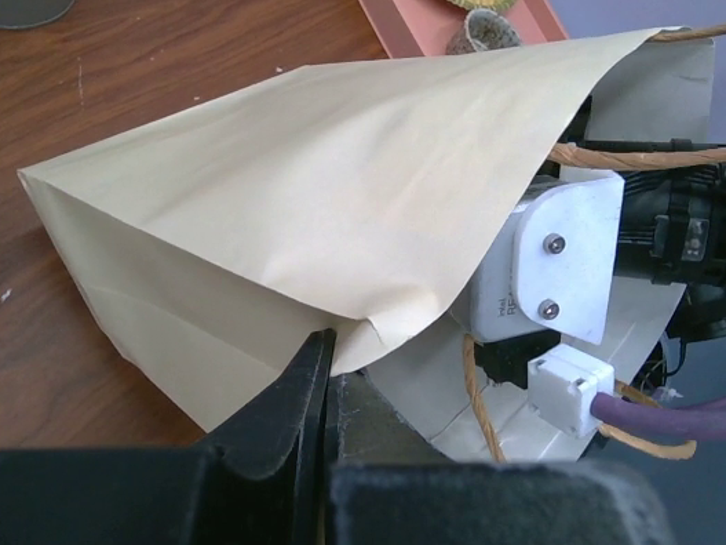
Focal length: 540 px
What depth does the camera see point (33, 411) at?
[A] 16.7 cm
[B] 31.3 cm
[B]
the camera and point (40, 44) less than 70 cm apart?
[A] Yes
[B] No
[A]
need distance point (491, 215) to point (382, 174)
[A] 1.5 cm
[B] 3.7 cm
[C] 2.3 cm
[B]
